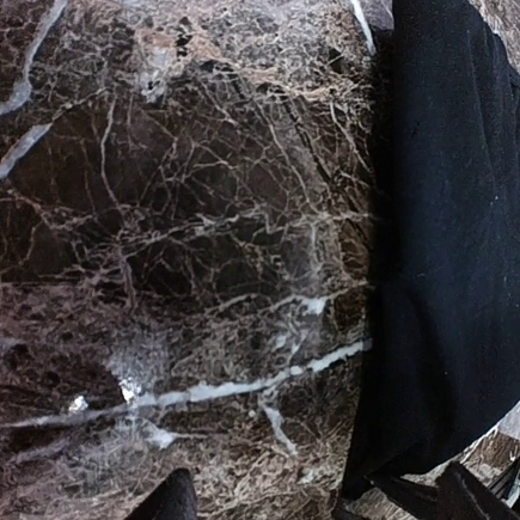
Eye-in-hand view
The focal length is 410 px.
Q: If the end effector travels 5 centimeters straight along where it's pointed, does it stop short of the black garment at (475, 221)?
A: yep
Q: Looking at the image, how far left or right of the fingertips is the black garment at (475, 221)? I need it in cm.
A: 7.7 to the right
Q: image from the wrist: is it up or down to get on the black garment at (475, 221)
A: up
